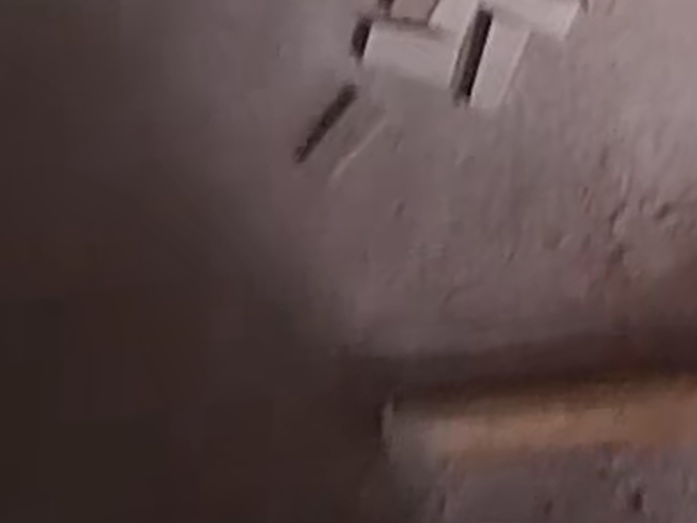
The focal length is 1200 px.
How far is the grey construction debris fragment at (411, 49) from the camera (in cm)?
64.3
